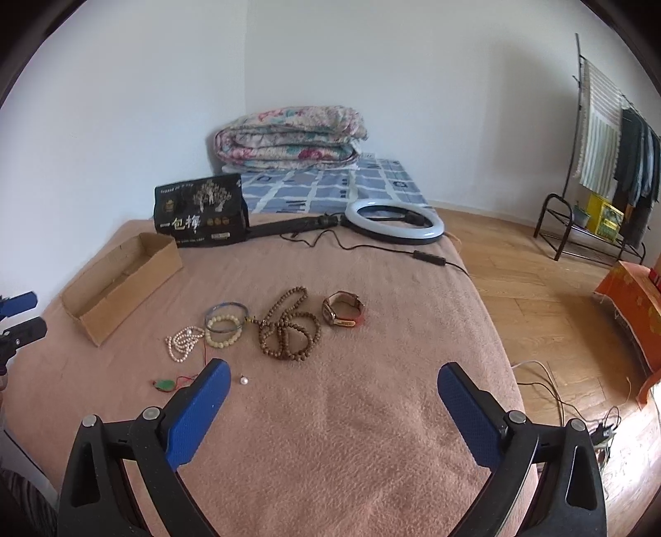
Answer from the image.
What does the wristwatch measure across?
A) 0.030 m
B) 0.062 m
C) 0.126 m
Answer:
B
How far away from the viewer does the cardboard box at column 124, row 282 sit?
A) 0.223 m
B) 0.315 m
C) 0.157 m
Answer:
B
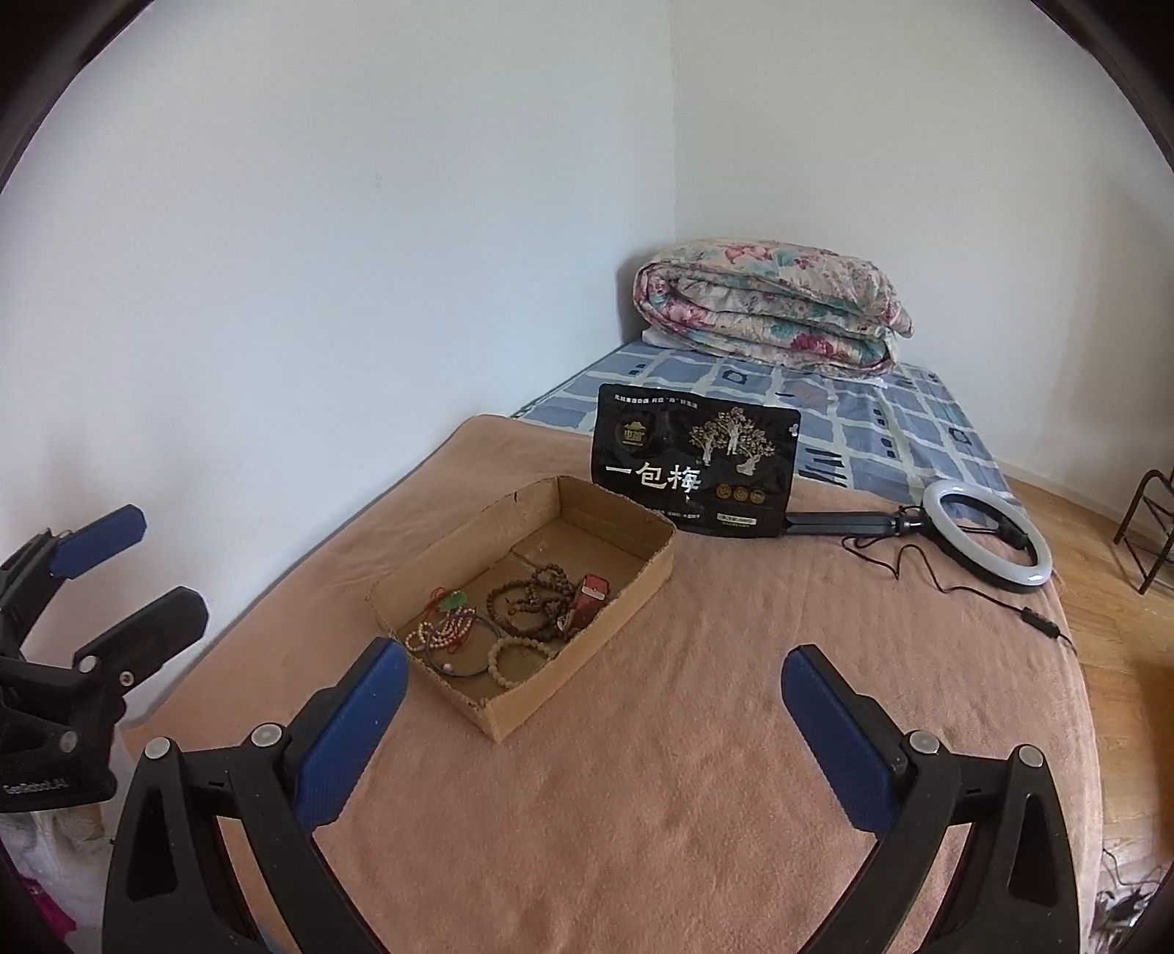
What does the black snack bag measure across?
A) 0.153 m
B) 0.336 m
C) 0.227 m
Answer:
A
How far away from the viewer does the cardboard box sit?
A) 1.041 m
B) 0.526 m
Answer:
B
